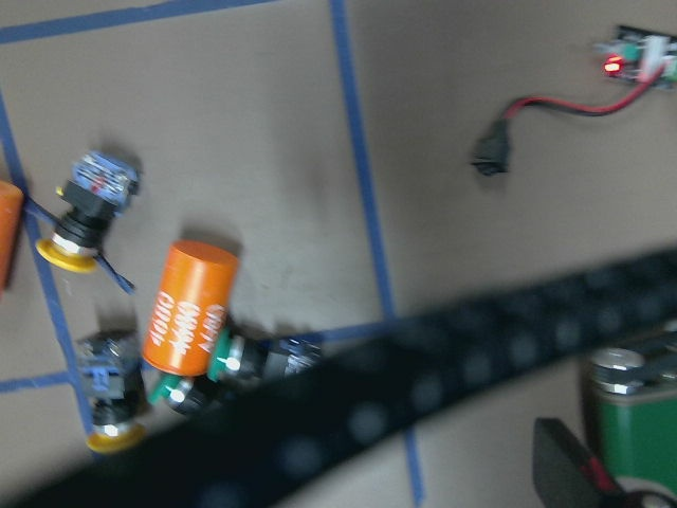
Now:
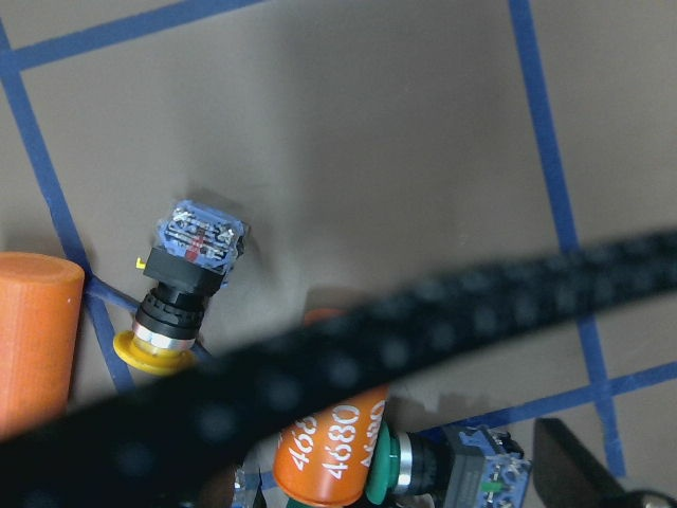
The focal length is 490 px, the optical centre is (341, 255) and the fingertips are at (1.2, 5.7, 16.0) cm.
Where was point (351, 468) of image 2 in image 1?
[193, 348]
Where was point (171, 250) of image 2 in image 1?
[81, 184]
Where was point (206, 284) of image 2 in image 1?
[104, 210]
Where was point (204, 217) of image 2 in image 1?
[105, 164]
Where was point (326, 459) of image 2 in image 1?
[174, 339]
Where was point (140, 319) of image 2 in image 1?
[56, 229]
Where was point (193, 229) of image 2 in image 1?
[96, 171]
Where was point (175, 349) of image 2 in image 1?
[81, 254]
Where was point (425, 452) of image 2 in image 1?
[252, 349]
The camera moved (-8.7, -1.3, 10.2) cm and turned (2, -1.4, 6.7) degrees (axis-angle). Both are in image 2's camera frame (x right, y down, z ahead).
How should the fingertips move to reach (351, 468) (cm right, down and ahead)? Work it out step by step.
Same point in image 1: (193, 348)
Lens distortion: small
With the camera's turn undone = (193, 348) rotated by (-2, 1.4, -6.7) degrees = (218, 381)
Parallax in x = 218 - 351 = -133 px
Pixels from centre = 218 - 341 = -123 px
Depth = (focal length · move right - pixels from centre · move ahead) / parallax = (490 · (-8.7) - (-123) · 10.2) / (-133) = (-4263 - (-1254.6)) / (-133) = -3008.4 / (-133) = 22.6 cm
Right of the camera = (x - centre x) · depth / focal length = (351 - 341) · 22.6 / 490 = 0.5 cm
Down from the camera = (y - centre y) · depth / focal length = (468 - 255) · 22.6 / 490 = 9.8 cm
Offset = (right, down, depth) - fingertips = (0.5, 9.8, 22.6) - (1.2, 5.7, 16.0) = (-0.7, 4.1, 6.6) cm
Between the fingers? no
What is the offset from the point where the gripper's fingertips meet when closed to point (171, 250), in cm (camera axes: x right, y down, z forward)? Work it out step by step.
Same point in image 1: (81, 184)
Lens distortion: small
With the camera's turn undone = (81, 184) rotated by (-2, 1.4, -6.7) degrees = (92, 232)
Parallax in x = 92 - 171 = -79 px
Pixels from centre = 92 - 341 = -249 px
Depth = (focal length · move right - pixels from centre · move ahead) / parallax = (490 · (-8.7) - (-249) · 10.2) / (-79) = (-4263 - (-2539.8)) / (-79) = -1723.2 / (-79) = 21.8 cm
Right of the camera = (x - centre x) · depth / focal length = (171 - 341) · 21.8 / 490 = -7.6 cm
Down from the camera = (y - centre y) · depth / focal length = (250 - 255) · 21.8 / 490 = -0.2 cm
Offset = (right, down, depth) - fingertips = (-7.6, -0.2, 21.8) - (1.2, 5.7, 16.0) = (-8.8, -5.9, 5.8) cm
Between the fingers? no
